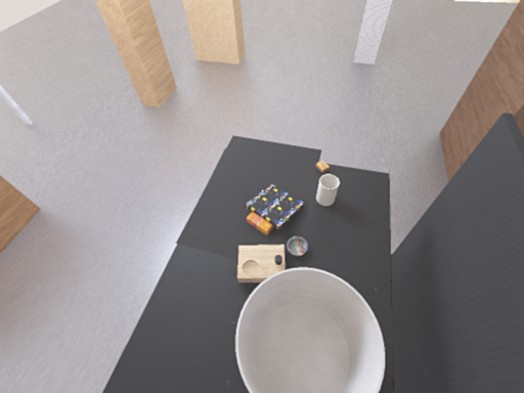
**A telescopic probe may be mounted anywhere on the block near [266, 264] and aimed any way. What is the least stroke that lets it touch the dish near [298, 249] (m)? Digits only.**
0.009

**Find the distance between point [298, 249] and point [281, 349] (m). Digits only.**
0.239

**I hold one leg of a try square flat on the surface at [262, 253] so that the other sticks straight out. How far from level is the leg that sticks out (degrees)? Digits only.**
90

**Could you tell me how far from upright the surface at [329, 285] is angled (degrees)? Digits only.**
2

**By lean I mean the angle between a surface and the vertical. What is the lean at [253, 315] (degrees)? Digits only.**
6

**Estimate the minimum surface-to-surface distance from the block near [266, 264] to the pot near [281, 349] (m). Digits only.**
0.044

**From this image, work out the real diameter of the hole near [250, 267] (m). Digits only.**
0.041

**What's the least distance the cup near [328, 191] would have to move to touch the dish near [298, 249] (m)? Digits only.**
0.138

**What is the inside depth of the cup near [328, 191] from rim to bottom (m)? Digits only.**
0.071

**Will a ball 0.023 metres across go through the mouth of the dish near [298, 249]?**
yep

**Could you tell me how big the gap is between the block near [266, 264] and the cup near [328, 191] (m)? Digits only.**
0.187

